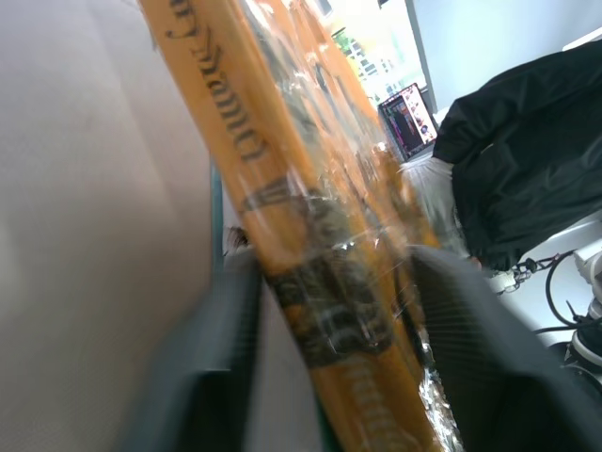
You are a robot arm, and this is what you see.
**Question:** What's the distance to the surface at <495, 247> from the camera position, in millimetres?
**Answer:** 901 mm from the camera.

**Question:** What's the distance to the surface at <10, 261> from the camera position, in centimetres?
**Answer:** Estimated at 8.9 cm.

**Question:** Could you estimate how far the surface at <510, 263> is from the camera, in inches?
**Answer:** The camera is 37.0 in from the surface at <510, 263>.

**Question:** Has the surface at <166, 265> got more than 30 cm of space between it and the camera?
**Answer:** no

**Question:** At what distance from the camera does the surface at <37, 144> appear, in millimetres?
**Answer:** It's about 108 mm away.

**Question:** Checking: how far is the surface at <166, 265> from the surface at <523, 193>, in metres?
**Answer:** I get 0.904 m.

